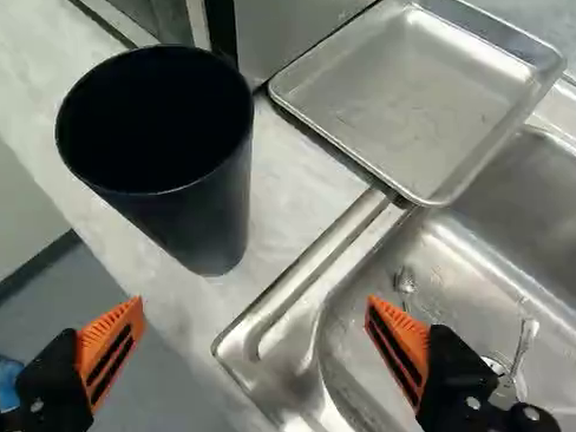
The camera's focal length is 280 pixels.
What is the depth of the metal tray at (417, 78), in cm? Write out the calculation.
Physical size ~ 23.6 cm
Edges: (345, 26), (504, 141)
Size in pixels = sqrt((504 - 345)**2 + (141 - 26)**2) = 196 px
Distance from the camera = focal length * physical size / size in pixels = 280 * 23.6 / 196 = 33.7 cm
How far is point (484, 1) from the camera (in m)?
0.37
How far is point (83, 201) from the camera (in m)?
0.30
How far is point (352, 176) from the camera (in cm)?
30.7
